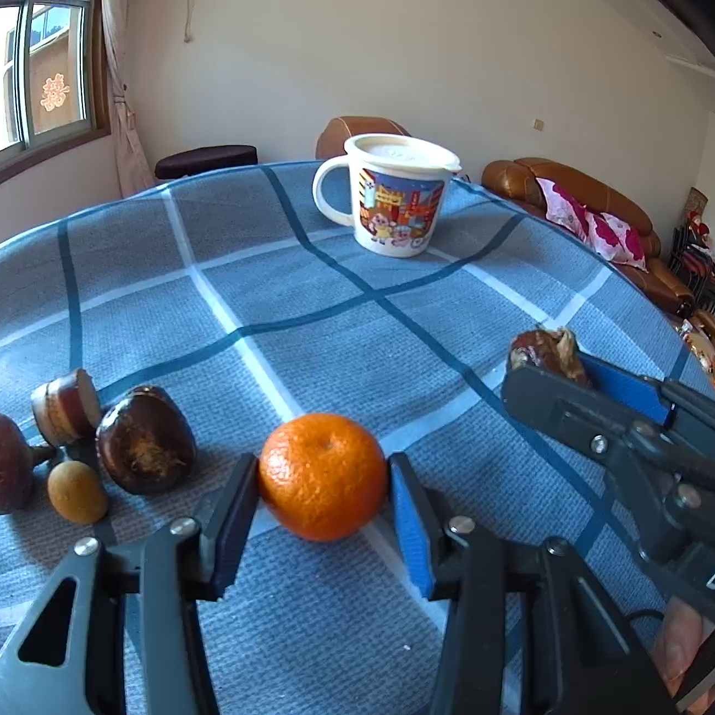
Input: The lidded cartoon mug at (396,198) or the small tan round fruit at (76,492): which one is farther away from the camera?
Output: That would be the lidded cartoon mug.
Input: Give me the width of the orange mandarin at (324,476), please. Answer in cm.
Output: Approximately 4.3 centimetres.
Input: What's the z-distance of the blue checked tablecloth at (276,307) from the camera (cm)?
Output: Looks like 21.8 centimetres.
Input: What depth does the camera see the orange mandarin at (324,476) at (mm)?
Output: Roughly 101 millimetres.
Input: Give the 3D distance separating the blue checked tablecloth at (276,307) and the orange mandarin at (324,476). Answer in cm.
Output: About 14.4 centimetres apart.
